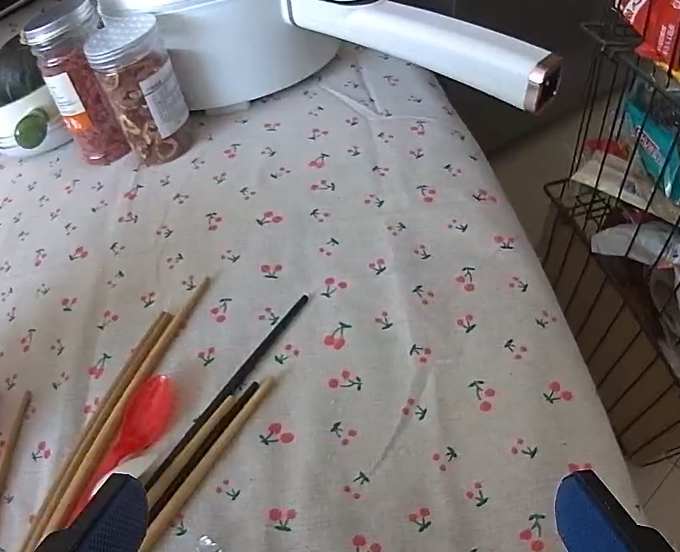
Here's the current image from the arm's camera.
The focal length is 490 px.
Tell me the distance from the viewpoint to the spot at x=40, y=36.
The spot at x=40, y=36 sits about 0.293 metres away.

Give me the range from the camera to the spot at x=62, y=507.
0.217 metres.

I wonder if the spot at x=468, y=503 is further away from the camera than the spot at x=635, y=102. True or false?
False.

